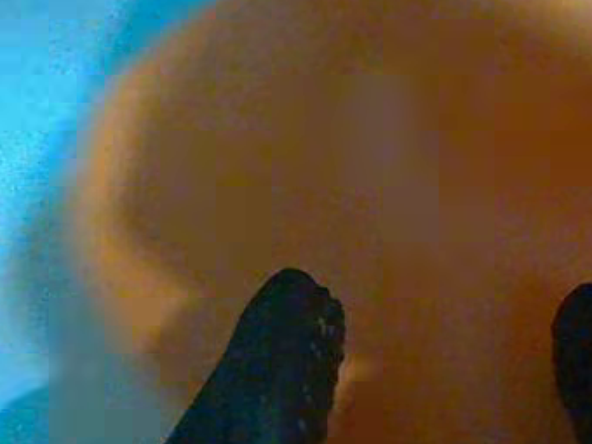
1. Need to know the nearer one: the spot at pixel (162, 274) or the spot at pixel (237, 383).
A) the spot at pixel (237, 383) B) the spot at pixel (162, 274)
A) the spot at pixel (237, 383)
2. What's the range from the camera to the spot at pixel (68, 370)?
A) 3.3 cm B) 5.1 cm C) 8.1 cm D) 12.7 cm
D) 12.7 cm
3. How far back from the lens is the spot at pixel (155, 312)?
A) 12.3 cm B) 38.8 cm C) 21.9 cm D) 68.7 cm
A) 12.3 cm
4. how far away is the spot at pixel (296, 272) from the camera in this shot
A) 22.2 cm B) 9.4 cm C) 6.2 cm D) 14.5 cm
B) 9.4 cm
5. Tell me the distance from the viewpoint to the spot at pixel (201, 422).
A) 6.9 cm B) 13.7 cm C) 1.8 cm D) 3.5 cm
A) 6.9 cm
